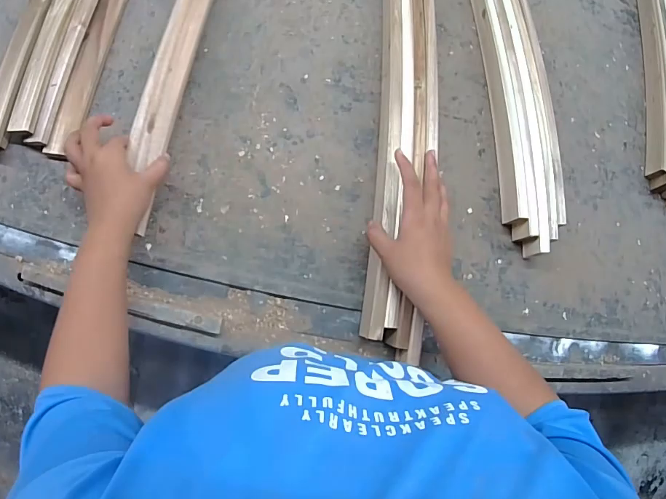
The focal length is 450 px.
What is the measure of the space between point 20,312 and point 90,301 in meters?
1.13

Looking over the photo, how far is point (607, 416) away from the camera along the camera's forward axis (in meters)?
1.52

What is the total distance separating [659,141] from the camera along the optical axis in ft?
2.03

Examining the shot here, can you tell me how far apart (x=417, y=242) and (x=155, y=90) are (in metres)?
0.36

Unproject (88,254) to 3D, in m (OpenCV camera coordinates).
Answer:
(-0.240, 0.010, 0.398)

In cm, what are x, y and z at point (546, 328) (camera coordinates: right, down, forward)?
(30.9, 11.9, 58.4)

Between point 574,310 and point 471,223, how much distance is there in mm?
217

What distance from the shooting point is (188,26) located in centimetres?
51.6

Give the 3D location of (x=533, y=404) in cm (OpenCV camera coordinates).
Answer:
(20.2, 15.5, 39.3)

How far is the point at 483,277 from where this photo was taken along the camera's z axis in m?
0.57

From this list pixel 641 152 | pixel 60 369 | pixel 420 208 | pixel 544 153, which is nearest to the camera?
pixel 60 369

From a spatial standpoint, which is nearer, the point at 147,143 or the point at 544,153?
the point at 147,143

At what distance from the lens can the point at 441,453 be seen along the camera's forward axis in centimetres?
25.2

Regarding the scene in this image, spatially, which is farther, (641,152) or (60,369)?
(641,152)

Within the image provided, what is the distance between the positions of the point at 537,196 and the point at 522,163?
0.155ft

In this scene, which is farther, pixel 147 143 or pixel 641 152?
pixel 641 152

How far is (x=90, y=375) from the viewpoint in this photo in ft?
1.20

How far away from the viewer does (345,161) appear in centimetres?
56.5

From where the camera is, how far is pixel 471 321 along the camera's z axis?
444mm

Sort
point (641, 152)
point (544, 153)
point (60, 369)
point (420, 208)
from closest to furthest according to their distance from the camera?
point (60, 369) < point (420, 208) < point (544, 153) < point (641, 152)

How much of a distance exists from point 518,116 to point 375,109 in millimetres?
202

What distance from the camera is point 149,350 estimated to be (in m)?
1.29

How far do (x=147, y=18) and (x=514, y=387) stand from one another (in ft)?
2.22
